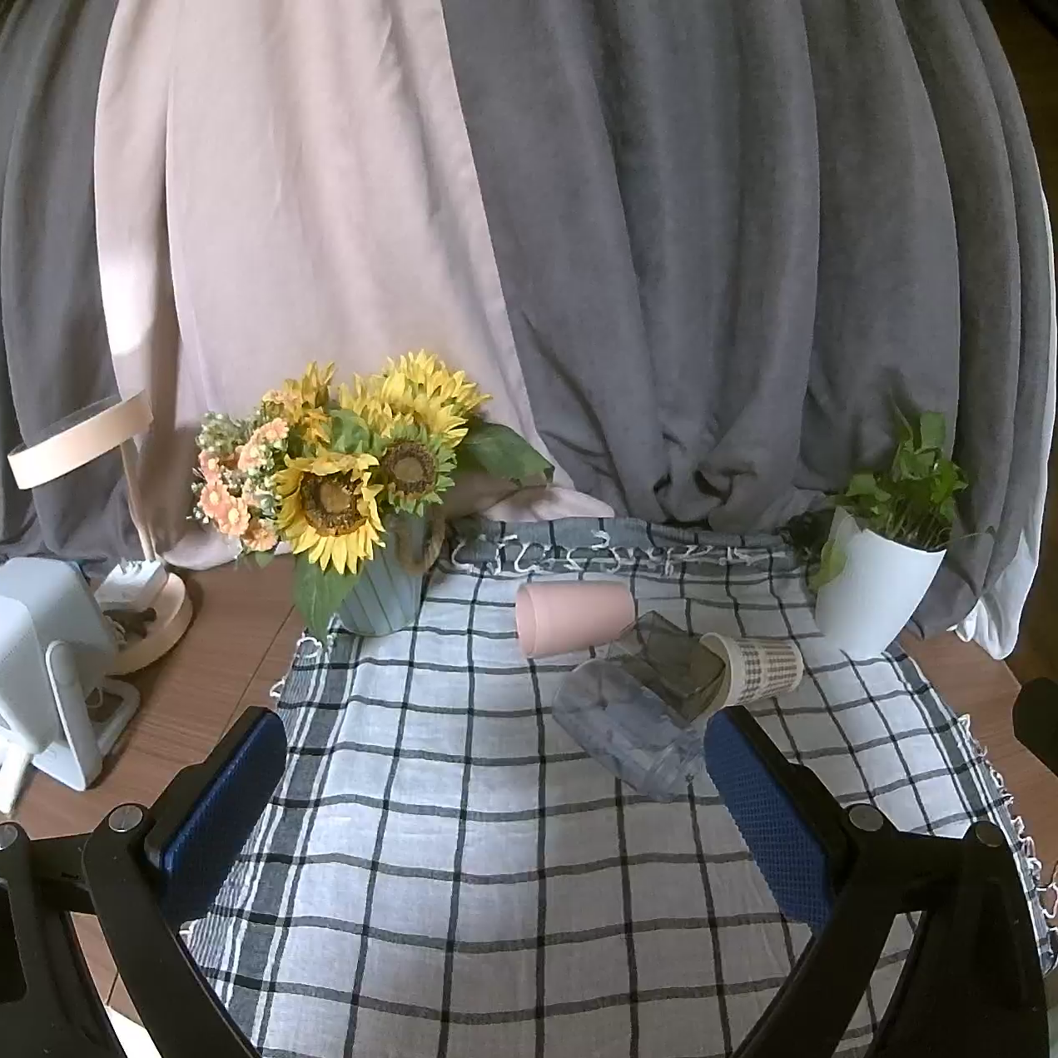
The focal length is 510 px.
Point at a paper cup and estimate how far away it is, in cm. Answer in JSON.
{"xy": [558, 618], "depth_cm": 47.2}
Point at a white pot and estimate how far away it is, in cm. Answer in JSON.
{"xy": [881, 583], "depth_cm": 41.0}
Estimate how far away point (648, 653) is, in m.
0.442
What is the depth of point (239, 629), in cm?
55.5
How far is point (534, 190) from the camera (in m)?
0.408
